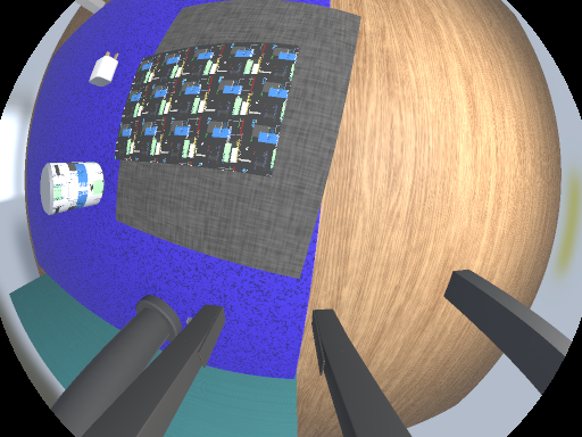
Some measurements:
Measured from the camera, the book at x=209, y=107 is 7.0 inches away.
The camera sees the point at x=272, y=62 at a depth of 6.6 inches.
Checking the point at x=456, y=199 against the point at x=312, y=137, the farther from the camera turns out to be the point at x=456, y=199.
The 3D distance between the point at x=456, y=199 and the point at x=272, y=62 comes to 45.1 inches.
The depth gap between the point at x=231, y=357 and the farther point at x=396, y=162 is 19.9 inches.
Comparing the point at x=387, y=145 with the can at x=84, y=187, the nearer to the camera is the can at x=84, y=187.
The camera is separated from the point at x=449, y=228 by 32.4 inches.
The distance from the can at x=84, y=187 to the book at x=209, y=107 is 9.0 inches.
